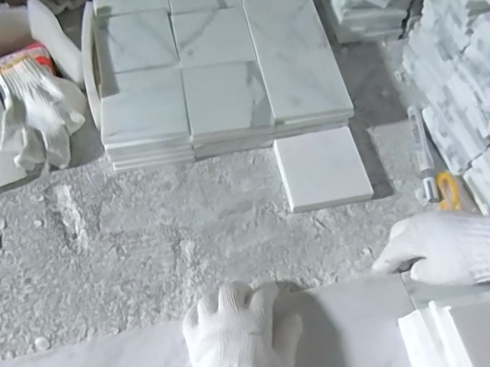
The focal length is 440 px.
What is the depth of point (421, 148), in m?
0.570
